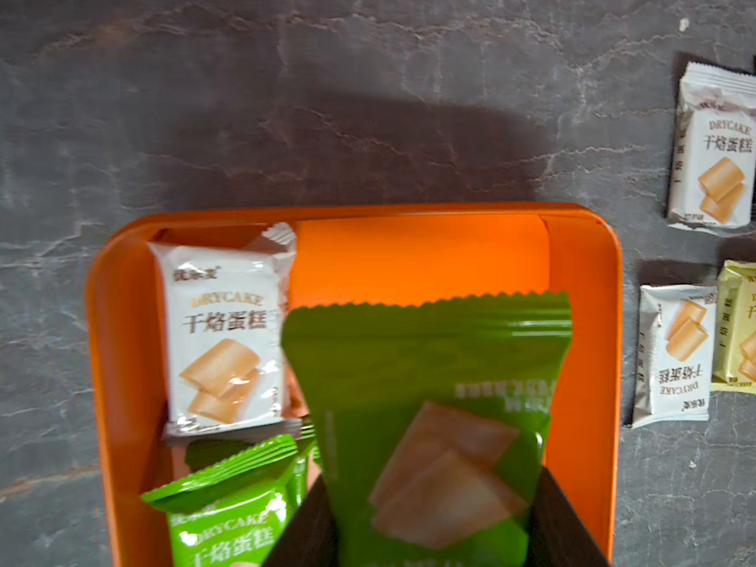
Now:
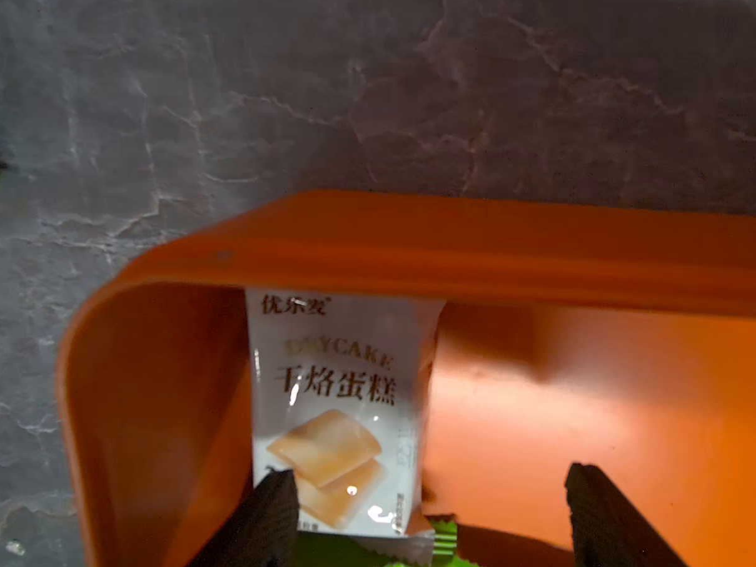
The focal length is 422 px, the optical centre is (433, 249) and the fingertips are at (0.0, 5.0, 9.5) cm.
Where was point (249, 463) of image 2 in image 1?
[164, 398]
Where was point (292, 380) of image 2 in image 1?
[196, 324]
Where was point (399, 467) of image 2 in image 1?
[273, 369]
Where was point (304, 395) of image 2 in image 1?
[205, 334]
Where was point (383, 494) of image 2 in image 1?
[264, 391]
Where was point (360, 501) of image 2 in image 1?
[248, 400]
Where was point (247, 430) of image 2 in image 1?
[161, 374]
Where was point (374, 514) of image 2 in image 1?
[259, 407]
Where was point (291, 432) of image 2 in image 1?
[196, 360]
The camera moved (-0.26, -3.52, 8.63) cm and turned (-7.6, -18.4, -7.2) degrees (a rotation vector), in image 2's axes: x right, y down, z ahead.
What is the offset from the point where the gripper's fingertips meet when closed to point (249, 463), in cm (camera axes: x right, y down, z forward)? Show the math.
Same point in image 1: (164, 398)
Lens distortion: small
With the camera's turn undone = (164, 398) rotated by (7.6, 18.4, 7.2) degrees = (322, 301)
Disparity in y = 301 - 463 = -162 px
Pixels from centre = 301 - 249 = 52 px
Depth = (focal length * move down - pixels from centre * move ahead) / disparity = (422 * (-3.52) - 52 * 8.63) / (-162) = (-1485.44 - 448.76) / (-162) = -1934.2 / (-162) = 11.9 cm
Right of the camera: about -5.3 cm
Down from the camera: about 5.7 cm
From the fingertips = (right, down, depth) - fingertips = (-5.3, 5.7, 11.9) - (0.0, 5.0, 9.5) = (-5.3, 0.7, 2.4) cm
Would closing now pinch that exact spot? no
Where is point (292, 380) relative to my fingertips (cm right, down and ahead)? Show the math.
Same point in image 1: (196, 324)
Lens distortion: small
With the camera's turn undone = (196, 324) rotated by (7.6, 18.4, 7.2) degrees = (350, 243)
Disparity in y = 243 - 380 = -137 px
Pixels from centre = 243 - 249 = -6 px
Depth = (focal length * move down - pixels from centre * move ahead) / disparity = (422 * (-3.52) - (-6) * 8.63) / (-137) = (-1485.44 - (-51.78)) / (-137) = -1433.66 / (-137) = 10.5 cm
Right of the camera: about -3.5 cm
Down from the camera: about 3.0 cm
From the fingertips = (right, down, depth) - fingertips = (-3.5, 3.0, 10.5) - (0.0, 5.0, 9.5) = (-3.5, -2.0, 1.0) cm
Would closing now pinch that exact spot? no
